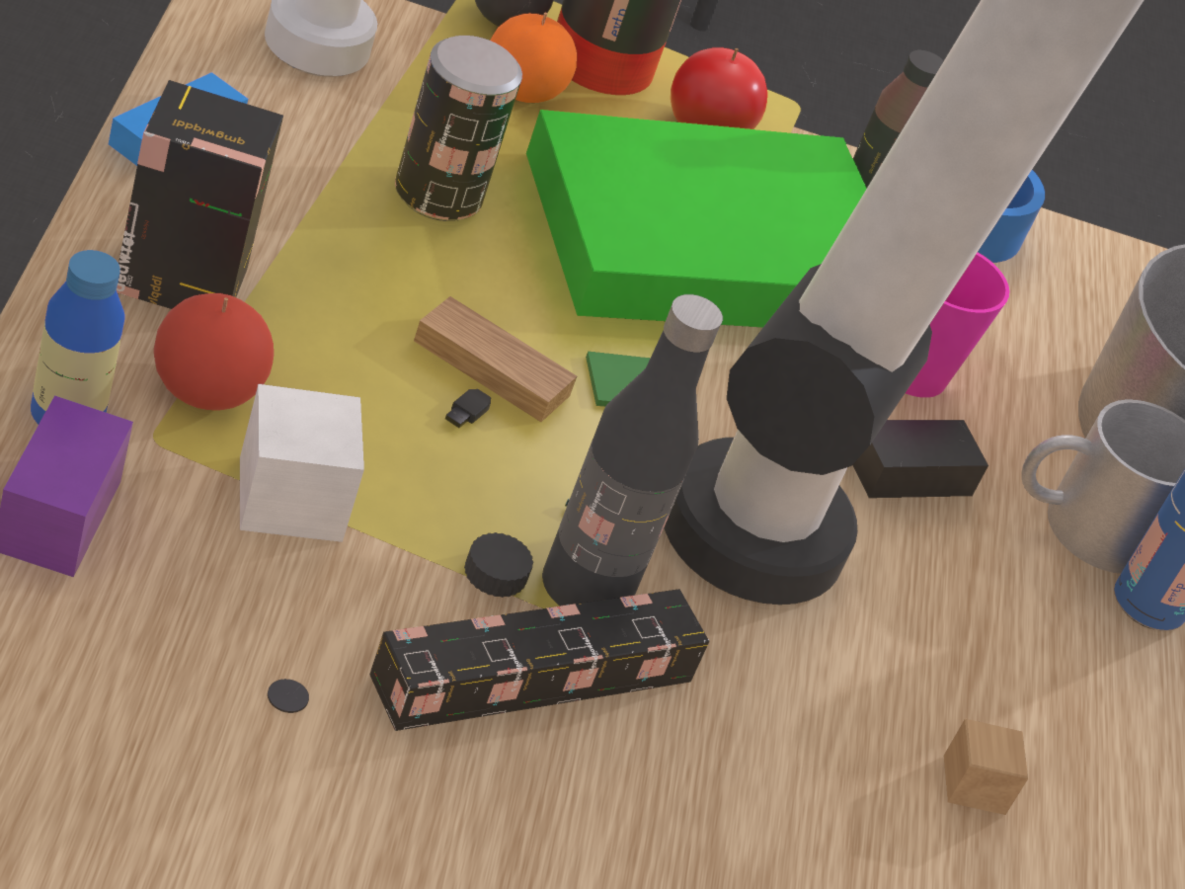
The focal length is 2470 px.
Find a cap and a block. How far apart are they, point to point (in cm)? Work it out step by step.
Cap: at (499, 564), depth ~ 152.7 cm
Block: at (495, 359), depth ~ 166.0 cm
Gap across the image ~ 13.2 cm
Depth gap = 166.0 - 152.7 = 13.3 cm
Straight-line distance = sqrt(gap across the image**2 + depth gap**2) = sqrt(13.2**2 + 13.3**2) = 18.7 cm
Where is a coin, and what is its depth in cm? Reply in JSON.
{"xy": [287, 695], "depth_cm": 142.3}
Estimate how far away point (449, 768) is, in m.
1.419
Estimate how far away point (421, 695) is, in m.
1.412
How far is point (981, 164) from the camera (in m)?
1.369
